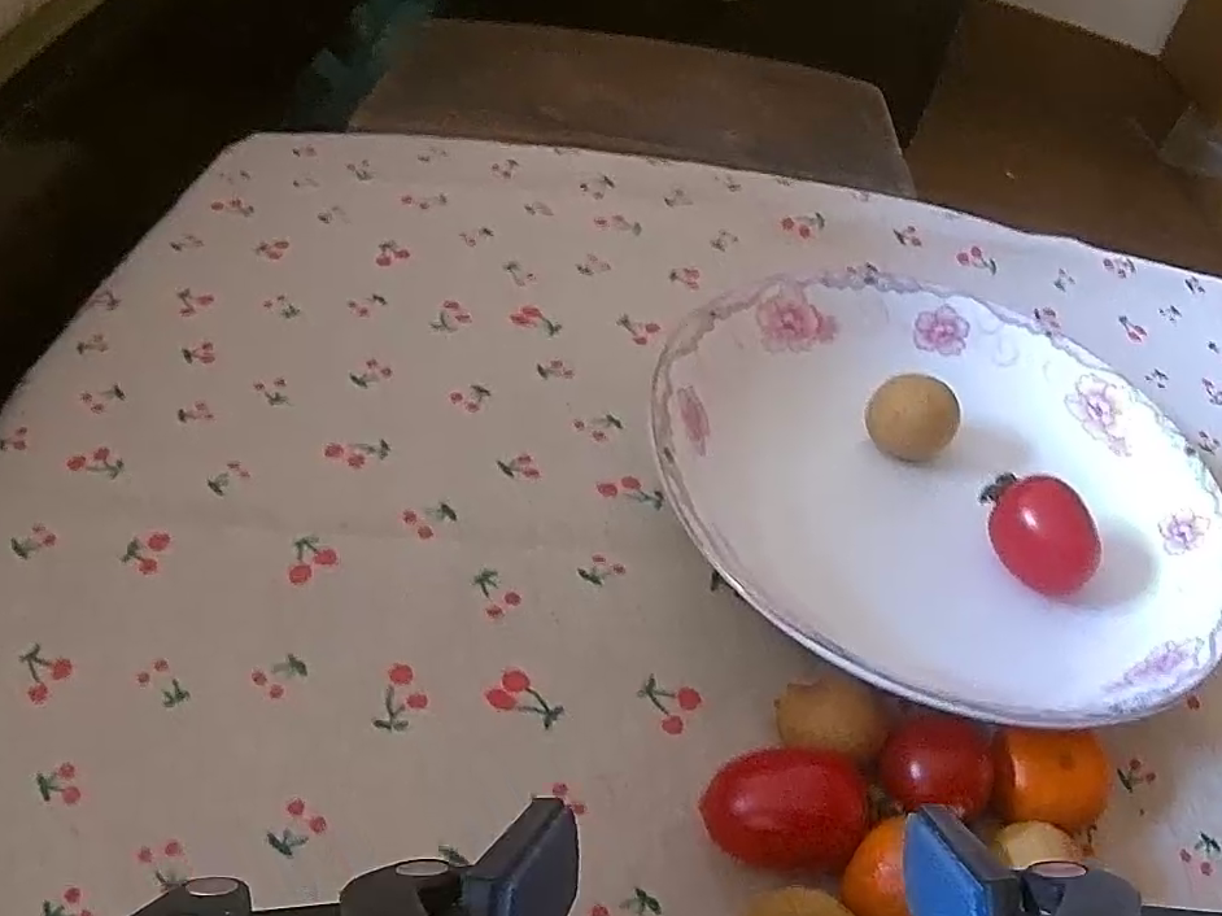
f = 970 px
<question>Is pulling the red tomato seen at column 782, row 810 to the right in the photo a way to move it away from the small orange seen at column 1048, row 775?</question>
<answer>no</answer>
<question>If the small orange seen at column 1048, row 775 were nudged slightly leftward in the image, would it get farther sideways from the red tomato seen at column 782, row 810?</question>
<answer>no</answer>
<question>Swinging the camera to the right, is the cherry tomato seen at column 1042, row 528 lost from view later or earlier than the middle of the current shot?</question>
<answer>later</answer>
